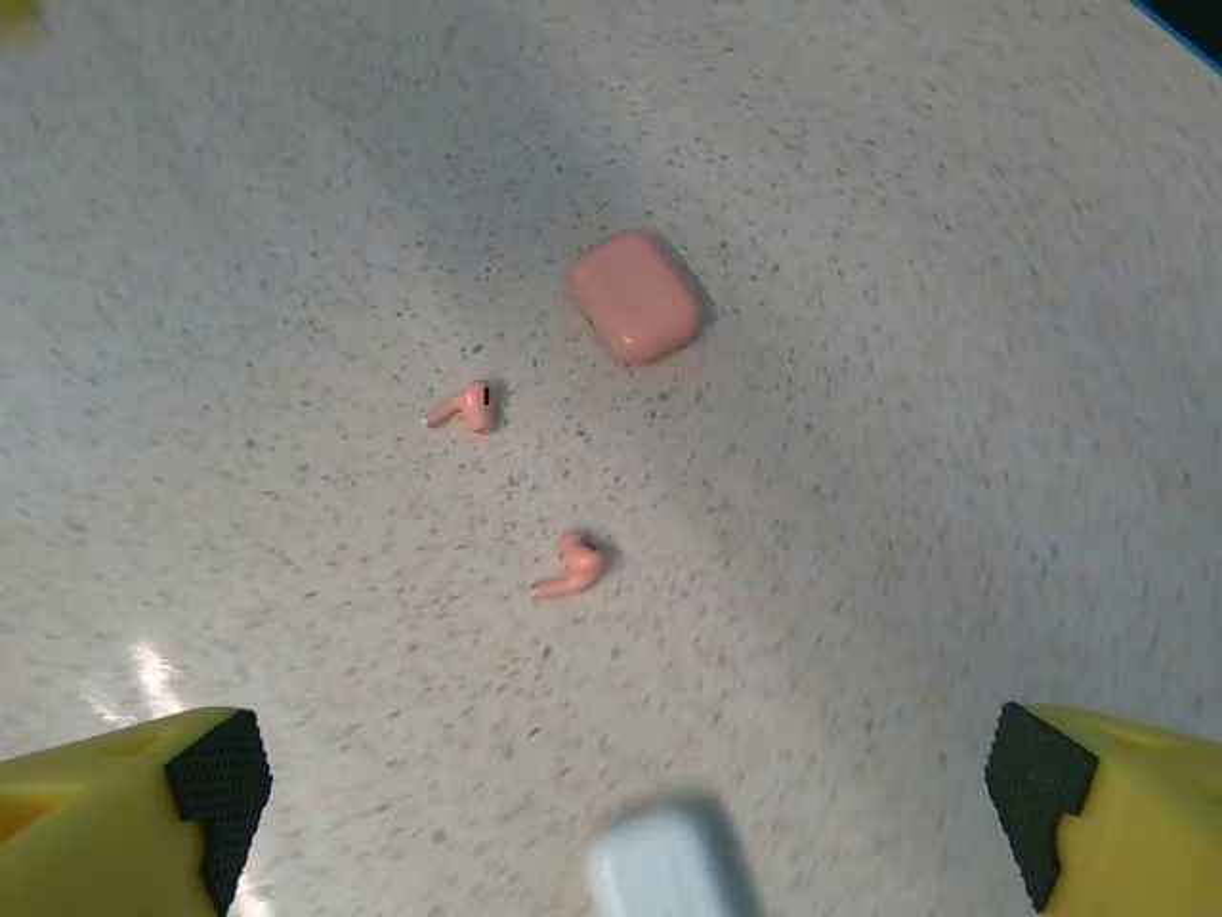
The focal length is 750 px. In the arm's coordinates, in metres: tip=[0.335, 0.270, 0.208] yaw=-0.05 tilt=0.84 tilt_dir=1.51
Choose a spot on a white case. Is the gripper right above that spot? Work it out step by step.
White case: pixel (669, 870)
Spot straight below the gripper: (617, 758)
Offset right in the image ≈ 0.017 m
Offset up in the image ≈ -0.035 m
Image right, in the arm's axes = (cos(yaw), sin(yaw)) = (cos(-0.05), sin(-0.05)) = (0.999, -0.050)
Image up, in the arm's axes = (-sin(yaw), cos(yaw)) = (0.050, 0.999)
Move = offset right × image right + offset up × image up = 0.017 × (0.999, -0.050) + (-0.035) × (0.050, 0.999) = (0.015, -0.036) m
New position = tip + move = (0.335, 0.270) + (0.015, -0.036) = (0.350, 0.234) m
Length of the move = √(0.015² + (-0.036)²) = 0.039 m
Lined up (within 0.02 m)? 0.039 ≥ 0.02, so no
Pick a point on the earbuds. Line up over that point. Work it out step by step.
Earbuds: pixel (463, 407)
Spot straight below the gripper: (617, 758)
Offset right in the image ≈ -0.064 m
Offset up in the image ≈ 0.137 m
Image right, in the arm's axes = (cos(yaw), sin(yaw)) = (cos(-0.05), sin(-0.05)) = (0.999, -0.050)
Image up, in the arm's axes = (-sin(yaw), cos(yaw)) = (0.050, 0.999)
Move = offset right × image right + offset up × image up = -0.064 × (0.999, -0.050) + 0.137 × (0.050, 0.999) = (-0.057, 0.140) m
New position = tip + move = (0.335, 0.270) + (-0.057, 0.140) = (0.278, 0.410) m
Length of the move = √((-0.057)² + 0.140²) = 0.151 m
Already lined up (within 0.02 m)? 0.151 ≥ 0.02, so no
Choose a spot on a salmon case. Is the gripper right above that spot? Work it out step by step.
Salmon case: pixel (636, 297)
Spot straight below the gripper: (617, 758)
Offset right in the image ≈ 0.010 m
Offset up in the image ≈ 0.183 m
Image right, in the arm's axes = (cos(yaw), sin(yaw)) = (cos(-0.05), sin(-0.05)) = (0.999, -0.050)
Image up, in the arm's axes = (-sin(yaw), cos(yaw)) = (0.050, 0.999)
Move = offset right × image right + offset up × image up = 0.010 × (0.999, -0.050) + 0.183 × (0.050, 0.999) = (0.019, 0.182) m
New position = tip + move = (0.335, 0.270) + (0.019, 0.182) = (0.354, 0.452) m
Length of the move = √(0.019² + 0.182²) = 0.183 m
Lined up (within 0.02 m)? 0.183 ≥ 0.02, so no
